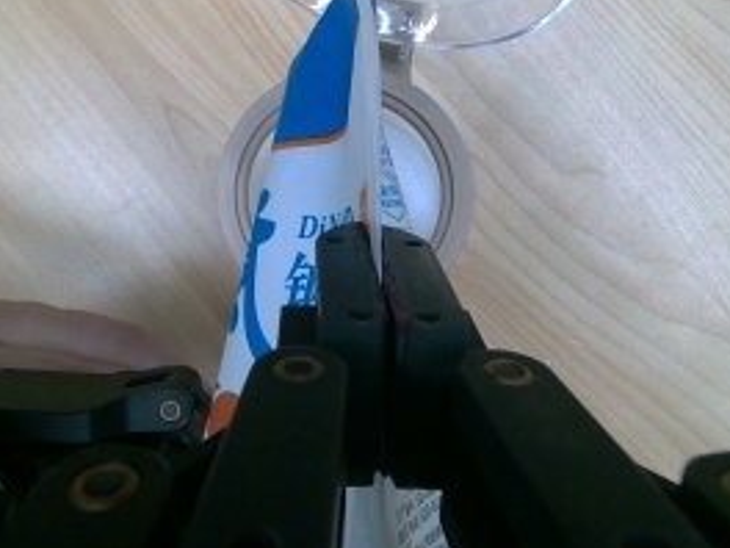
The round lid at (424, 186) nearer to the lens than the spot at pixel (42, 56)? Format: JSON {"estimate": true}
